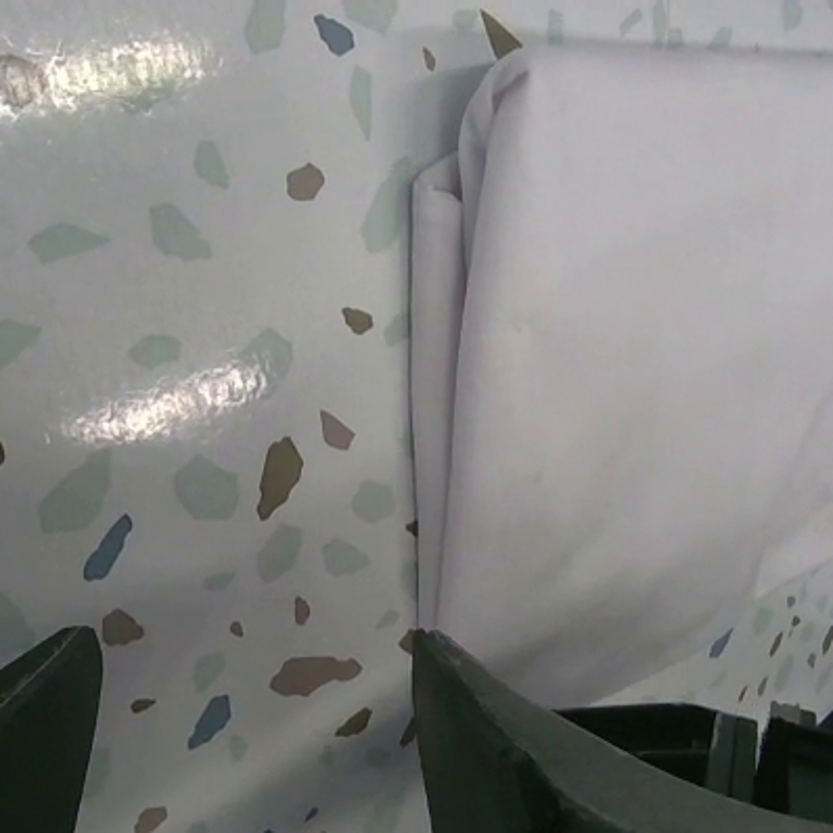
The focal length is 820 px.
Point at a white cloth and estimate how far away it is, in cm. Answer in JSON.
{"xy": [654, 231], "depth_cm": 23.2}
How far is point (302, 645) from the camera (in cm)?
22.0
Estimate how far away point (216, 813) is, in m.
0.218
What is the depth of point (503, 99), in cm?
19.1
